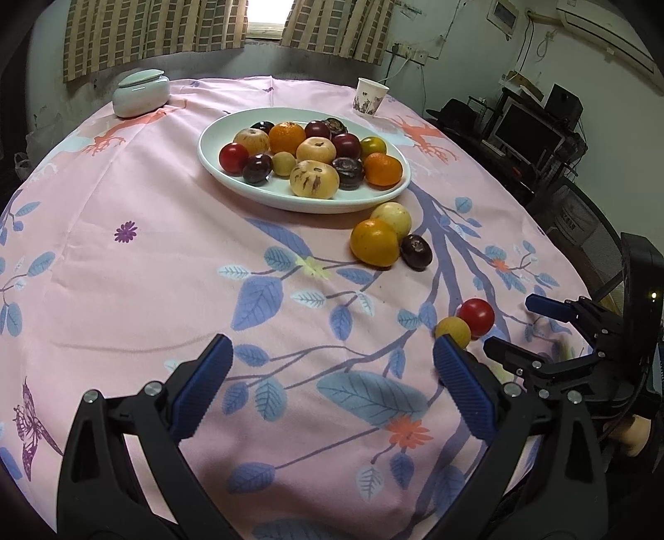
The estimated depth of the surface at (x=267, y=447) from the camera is 108 millimeters.
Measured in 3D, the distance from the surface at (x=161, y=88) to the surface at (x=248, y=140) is 363 millimeters.
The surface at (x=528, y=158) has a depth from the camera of 1042 millimeters.
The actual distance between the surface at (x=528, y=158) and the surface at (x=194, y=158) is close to 1589 millimeters.
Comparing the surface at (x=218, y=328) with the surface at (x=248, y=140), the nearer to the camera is the surface at (x=218, y=328).
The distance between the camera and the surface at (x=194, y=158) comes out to 261 millimeters.
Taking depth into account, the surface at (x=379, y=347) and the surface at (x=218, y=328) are 106 millimeters apart.
